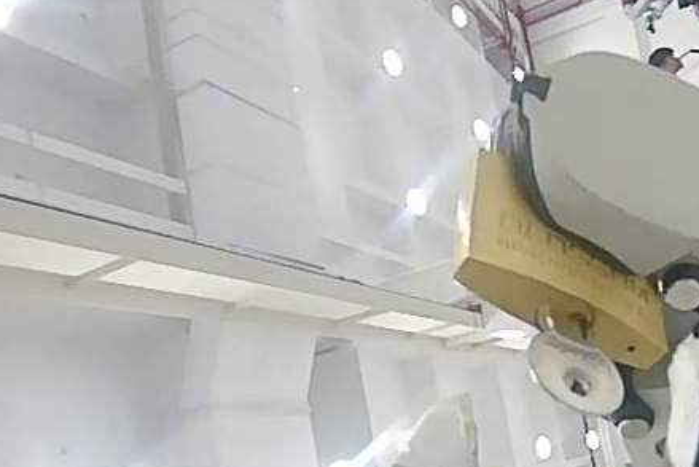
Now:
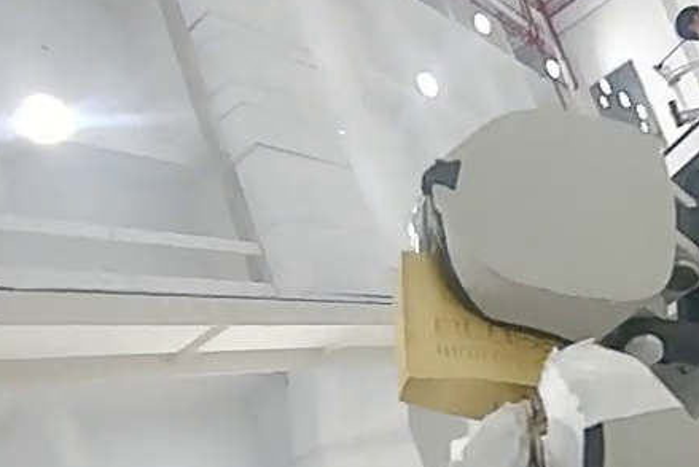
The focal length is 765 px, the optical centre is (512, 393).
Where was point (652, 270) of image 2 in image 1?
out of view
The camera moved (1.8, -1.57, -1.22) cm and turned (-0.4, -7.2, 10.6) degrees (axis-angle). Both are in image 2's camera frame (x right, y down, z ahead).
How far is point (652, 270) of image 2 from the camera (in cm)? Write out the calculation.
In image 1: out of view, so can't triangulate
Depth by eye ≈ 14.3 cm
